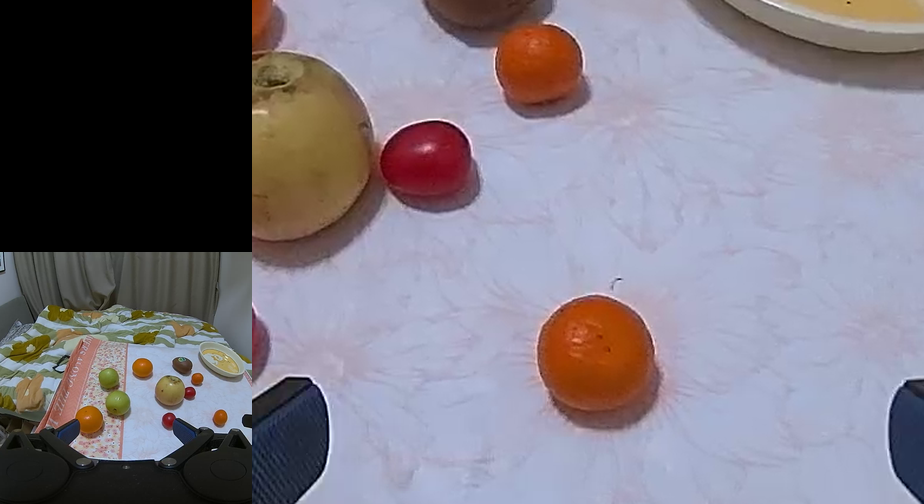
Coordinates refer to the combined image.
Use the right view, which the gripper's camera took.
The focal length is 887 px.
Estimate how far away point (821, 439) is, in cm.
27.8
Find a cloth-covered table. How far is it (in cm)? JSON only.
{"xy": [825, 219], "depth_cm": 33.5}
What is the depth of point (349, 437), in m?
0.278
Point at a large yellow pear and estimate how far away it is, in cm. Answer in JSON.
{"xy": [279, 144], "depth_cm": 29.2}
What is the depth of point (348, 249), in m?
0.324
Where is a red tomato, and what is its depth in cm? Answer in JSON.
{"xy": [424, 158], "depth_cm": 32.6}
